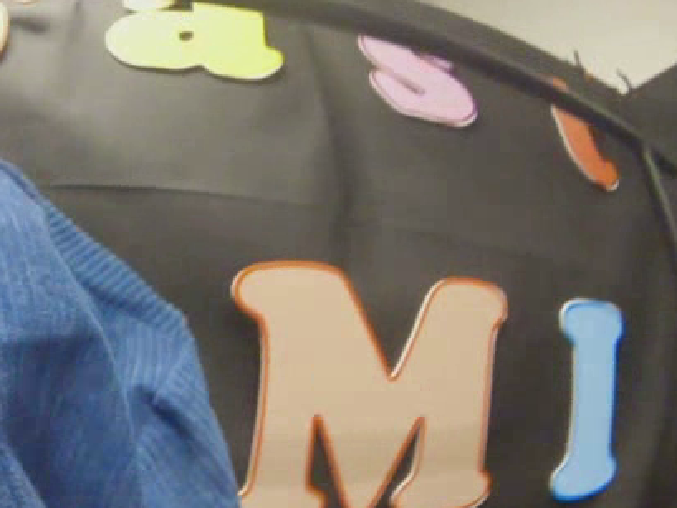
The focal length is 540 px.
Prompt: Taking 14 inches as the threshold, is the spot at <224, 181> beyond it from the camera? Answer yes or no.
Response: yes

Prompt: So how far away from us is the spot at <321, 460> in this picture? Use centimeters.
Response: 49.2

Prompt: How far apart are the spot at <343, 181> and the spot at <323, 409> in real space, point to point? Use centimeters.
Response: 29.7

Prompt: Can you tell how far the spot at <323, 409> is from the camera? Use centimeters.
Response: 50.5

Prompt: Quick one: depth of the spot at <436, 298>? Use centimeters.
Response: 61.3

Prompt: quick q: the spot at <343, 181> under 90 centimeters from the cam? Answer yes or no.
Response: yes

